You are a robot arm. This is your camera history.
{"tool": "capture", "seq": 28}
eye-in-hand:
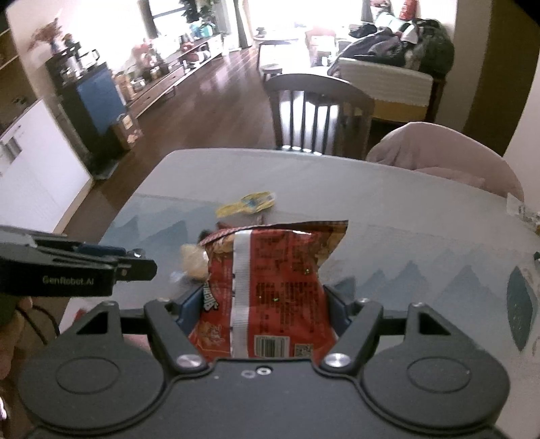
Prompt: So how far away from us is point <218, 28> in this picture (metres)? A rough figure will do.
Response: 3.3

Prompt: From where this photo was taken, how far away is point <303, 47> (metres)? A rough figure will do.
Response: 3.1

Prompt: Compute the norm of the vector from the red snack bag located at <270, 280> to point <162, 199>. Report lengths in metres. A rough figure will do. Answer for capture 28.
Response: 0.5

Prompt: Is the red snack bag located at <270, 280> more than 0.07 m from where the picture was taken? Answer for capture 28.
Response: yes

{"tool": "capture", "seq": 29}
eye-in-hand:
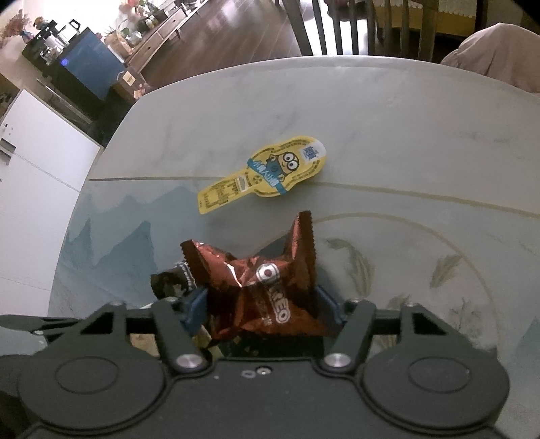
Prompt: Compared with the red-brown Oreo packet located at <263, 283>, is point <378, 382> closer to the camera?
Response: yes

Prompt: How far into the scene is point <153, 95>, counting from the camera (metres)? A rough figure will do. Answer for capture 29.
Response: 0.4

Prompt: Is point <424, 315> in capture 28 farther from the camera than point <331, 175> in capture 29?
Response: no

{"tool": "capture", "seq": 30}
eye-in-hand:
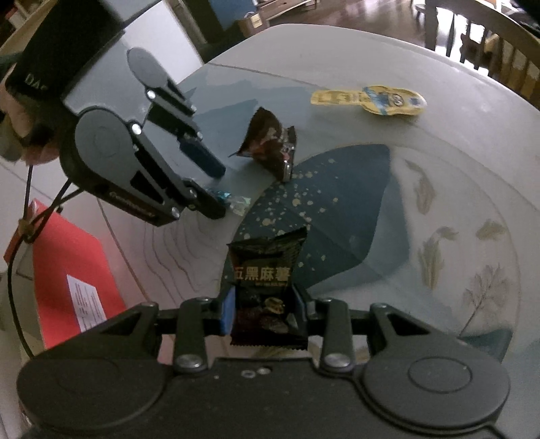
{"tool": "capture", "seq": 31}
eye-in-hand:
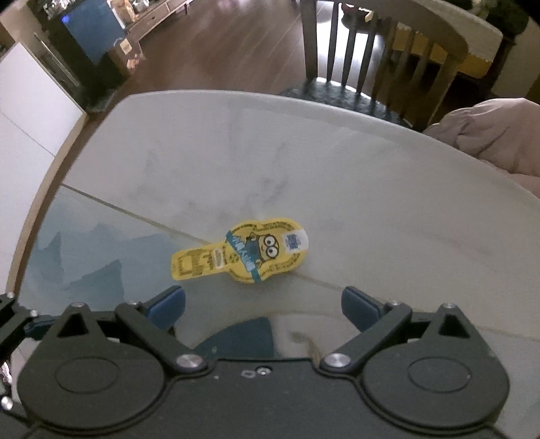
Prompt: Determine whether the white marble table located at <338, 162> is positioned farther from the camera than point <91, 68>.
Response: no

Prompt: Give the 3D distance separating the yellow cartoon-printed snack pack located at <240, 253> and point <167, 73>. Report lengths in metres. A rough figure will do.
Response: 1.9

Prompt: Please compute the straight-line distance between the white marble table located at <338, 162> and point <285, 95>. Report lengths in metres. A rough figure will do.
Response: 0.6

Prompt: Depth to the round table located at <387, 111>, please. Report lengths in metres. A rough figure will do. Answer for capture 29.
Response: 0.2

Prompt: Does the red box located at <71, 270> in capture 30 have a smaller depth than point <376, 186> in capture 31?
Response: yes

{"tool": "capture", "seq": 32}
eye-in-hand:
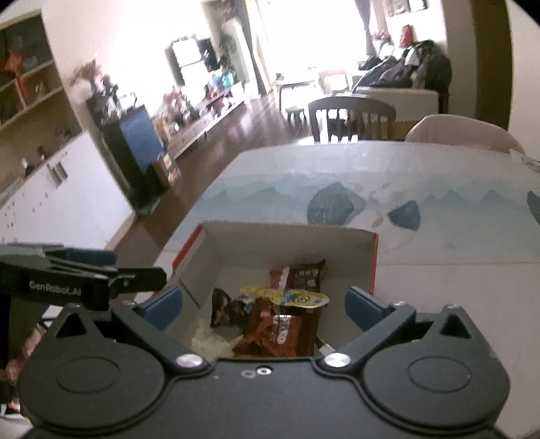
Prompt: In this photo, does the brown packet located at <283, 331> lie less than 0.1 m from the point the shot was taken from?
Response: no

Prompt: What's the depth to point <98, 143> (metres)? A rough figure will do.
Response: 1.8

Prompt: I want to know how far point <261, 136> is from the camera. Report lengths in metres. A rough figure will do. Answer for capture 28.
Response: 2.0

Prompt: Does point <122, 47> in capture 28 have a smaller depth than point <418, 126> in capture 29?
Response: no

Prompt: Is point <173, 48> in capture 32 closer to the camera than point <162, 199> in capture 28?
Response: no

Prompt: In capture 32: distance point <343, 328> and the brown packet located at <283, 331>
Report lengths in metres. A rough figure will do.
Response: 0.1

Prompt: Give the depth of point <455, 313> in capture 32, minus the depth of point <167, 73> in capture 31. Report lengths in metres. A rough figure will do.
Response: -1.5

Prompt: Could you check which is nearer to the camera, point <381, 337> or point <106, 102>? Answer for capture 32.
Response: point <381, 337>

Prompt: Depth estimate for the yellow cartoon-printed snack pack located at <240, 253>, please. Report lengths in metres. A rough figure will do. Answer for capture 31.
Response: 0.2

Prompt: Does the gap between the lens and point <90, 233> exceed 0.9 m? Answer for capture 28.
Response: yes

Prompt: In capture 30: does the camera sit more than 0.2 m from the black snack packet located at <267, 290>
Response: no

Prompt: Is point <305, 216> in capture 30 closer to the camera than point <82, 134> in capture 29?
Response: yes

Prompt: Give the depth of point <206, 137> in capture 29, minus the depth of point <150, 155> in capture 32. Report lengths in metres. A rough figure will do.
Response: -2.0

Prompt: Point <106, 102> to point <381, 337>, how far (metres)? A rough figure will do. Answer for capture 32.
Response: 2.7

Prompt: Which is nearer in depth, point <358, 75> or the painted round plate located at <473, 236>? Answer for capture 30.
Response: painted round plate located at <473, 236>

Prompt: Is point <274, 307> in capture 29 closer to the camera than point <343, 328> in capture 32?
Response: yes

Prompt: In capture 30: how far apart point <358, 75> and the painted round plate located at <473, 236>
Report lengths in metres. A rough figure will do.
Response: 0.2

